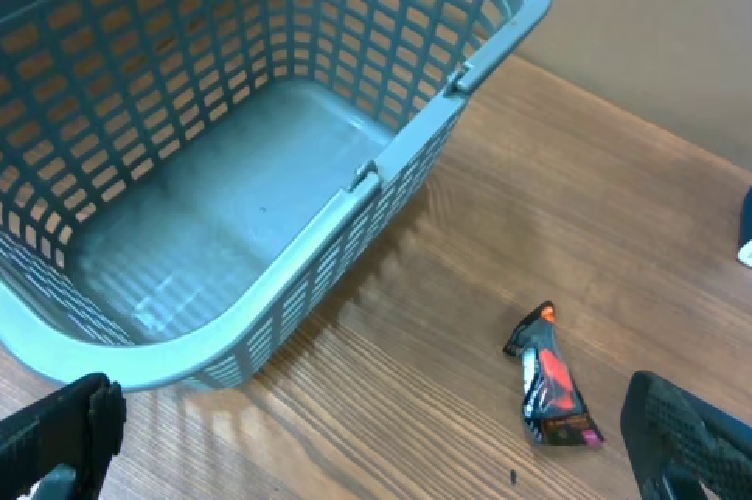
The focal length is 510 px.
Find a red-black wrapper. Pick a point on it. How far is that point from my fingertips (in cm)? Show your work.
Where the fingertips would meet: pixel (367, 400), depth ≈ 9.5 cm
Red-black wrapper: pixel (555, 396), depth ≈ 48.4 cm
Forward = object depth - fingertip depth = 48.4 - 9.5 = 38.9 cm
Right of the fingertips ≈ 17.8 cm
Down from the fingertips ≈ 13.5 cm
Total distance = sqrt(forward^2 + right^2 + down^2) = sqrt(38.9^2 + 17.8^2 + 13.5^2) = 44.9 cm
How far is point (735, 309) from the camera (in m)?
0.584
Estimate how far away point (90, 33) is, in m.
0.398
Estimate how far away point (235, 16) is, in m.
0.519
